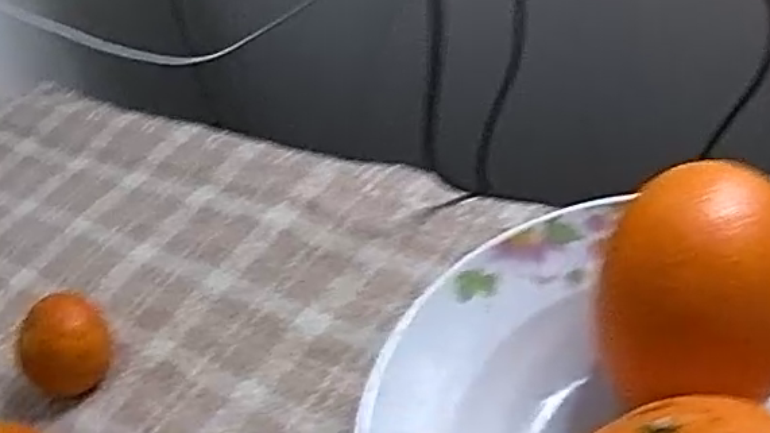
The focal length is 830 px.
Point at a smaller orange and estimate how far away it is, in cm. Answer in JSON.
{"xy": [68, 345], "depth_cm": 28.8}
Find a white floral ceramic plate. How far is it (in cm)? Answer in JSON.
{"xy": [487, 382], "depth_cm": 24.9}
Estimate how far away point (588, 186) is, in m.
0.475
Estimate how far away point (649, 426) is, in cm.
17.3
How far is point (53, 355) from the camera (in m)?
0.287
